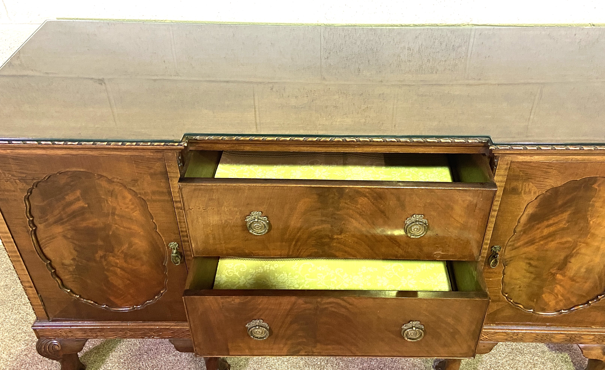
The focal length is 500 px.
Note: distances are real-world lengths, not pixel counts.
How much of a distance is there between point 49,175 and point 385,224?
0.52 m

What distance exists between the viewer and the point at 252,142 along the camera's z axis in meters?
0.72

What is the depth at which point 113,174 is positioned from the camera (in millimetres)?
771

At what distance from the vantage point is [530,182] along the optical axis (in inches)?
29.0

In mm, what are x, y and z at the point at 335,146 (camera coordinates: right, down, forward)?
(48, -55, 713)

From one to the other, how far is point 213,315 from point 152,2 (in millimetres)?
670

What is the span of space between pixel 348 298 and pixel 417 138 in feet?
0.91

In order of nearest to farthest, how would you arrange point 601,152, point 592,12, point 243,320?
1. point 601,152
2. point 243,320
3. point 592,12

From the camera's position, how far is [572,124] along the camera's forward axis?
71cm

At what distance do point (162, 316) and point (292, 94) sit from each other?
1.66 feet

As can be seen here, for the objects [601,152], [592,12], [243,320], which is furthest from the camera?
[592,12]

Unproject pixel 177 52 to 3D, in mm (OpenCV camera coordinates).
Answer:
(-232, -248, 950)

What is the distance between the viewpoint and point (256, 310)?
0.81m

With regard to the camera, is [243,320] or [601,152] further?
[243,320]

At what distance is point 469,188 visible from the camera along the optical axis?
0.71m

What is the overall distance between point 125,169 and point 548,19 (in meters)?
0.90

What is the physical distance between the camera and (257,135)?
708mm

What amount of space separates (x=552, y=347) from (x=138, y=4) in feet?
3.95

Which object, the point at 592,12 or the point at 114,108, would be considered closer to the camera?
the point at 114,108

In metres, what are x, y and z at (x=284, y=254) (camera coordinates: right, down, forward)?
(-0.03, 0.11, 0.82)

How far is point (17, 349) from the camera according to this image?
3.86 feet

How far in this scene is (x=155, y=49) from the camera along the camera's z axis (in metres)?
0.96
